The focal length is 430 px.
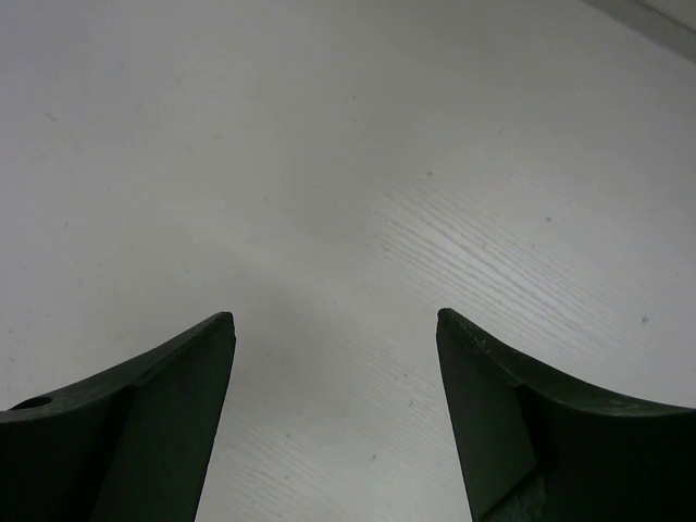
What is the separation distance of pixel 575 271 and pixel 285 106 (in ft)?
0.757

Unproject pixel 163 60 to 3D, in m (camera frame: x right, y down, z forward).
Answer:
(-0.136, -0.149, 0.311)

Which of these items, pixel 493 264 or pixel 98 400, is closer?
pixel 98 400

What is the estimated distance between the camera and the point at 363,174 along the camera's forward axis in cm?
29.9

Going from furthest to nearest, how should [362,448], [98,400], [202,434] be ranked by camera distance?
[362,448], [202,434], [98,400]

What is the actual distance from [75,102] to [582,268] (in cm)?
37.9

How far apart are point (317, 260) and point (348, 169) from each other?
0.067 m

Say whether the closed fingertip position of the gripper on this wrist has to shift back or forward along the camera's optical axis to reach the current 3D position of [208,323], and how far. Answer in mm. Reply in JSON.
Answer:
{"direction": "back", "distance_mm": 22}

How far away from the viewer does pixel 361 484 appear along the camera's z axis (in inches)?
11.29

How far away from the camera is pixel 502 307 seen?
289mm

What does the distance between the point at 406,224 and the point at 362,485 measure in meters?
0.178

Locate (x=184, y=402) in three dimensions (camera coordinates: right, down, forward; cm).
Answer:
(-4.0, 3.4, 10.3)

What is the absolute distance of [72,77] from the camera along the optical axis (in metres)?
0.314

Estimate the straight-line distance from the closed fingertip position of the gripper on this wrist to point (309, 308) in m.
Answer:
0.148

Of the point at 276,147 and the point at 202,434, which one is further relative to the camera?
the point at 276,147

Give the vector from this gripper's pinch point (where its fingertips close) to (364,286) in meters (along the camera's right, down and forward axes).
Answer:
(0.015, -0.004, 0.145)

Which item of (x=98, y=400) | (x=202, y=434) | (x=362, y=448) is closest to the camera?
(x=98, y=400)

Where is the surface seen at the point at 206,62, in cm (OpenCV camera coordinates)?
(-10.5, -14.6, 30.9)

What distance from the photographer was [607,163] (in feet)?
0.956

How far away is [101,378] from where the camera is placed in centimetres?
8.9

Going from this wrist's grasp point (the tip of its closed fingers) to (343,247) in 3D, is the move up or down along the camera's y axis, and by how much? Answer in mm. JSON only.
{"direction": "up", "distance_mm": 31}

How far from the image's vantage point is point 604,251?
0.288m

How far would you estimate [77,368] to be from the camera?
0.301 metres

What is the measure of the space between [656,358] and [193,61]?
38.2cm

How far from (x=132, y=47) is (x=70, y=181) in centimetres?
10.8

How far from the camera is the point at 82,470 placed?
6.5cm

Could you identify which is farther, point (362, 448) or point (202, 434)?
point (362, 448)
